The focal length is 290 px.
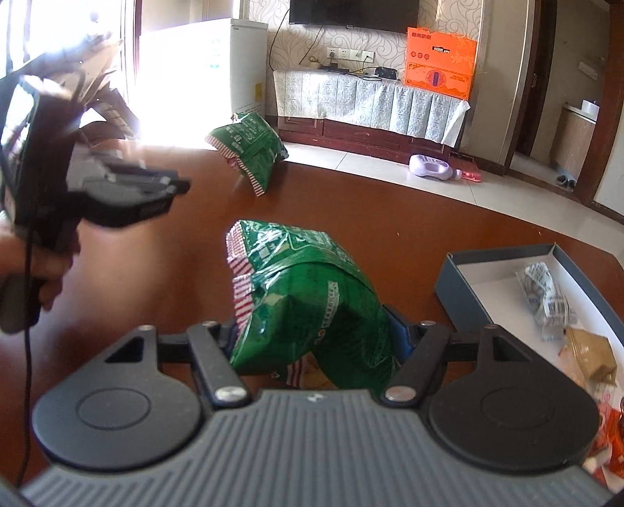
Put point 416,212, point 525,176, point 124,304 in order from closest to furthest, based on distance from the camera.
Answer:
point 124,304, point 416,212, point 525,176

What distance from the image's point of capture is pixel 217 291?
0.755 ft

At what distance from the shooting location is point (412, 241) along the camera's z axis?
0.307m

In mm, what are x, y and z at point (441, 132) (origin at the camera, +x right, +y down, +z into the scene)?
(748, -631, 1542)

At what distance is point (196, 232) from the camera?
11.62 inches

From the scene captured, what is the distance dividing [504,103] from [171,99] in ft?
7.840

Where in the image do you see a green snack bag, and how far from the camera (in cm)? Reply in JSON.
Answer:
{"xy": [312, 296], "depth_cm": 9.7}

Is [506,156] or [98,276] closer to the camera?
[98,276]

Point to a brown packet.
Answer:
(593, 351)

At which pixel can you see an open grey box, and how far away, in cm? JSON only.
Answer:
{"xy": [456, 269], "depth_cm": 20.8}

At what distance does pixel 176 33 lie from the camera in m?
1.412

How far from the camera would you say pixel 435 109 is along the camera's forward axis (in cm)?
147.4

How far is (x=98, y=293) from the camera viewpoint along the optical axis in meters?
0.209

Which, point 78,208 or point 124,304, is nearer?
point 78,208

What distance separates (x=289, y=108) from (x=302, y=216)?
1.684 meters

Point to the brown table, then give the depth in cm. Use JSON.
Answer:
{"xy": [390, 218], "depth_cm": 34.1}

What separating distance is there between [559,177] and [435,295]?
3.027 metres

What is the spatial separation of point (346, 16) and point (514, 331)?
213.6 centimetres

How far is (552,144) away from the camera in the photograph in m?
2.503

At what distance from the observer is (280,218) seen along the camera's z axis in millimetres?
326

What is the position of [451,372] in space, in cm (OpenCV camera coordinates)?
(8.8, 8.7, 16.0)
